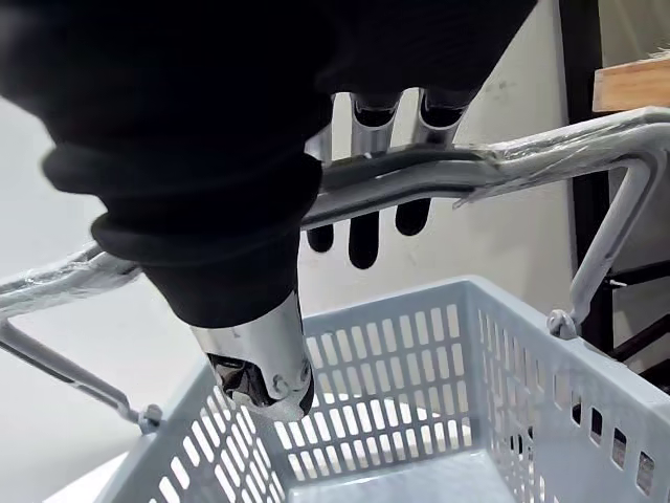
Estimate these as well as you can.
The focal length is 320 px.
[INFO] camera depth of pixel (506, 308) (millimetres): 240
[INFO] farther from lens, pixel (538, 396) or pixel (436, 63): pixel (538, 396)
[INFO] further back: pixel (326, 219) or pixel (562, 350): pixel (562, 350)
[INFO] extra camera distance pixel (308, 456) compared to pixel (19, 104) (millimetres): 302
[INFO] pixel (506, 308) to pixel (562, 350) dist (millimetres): 59
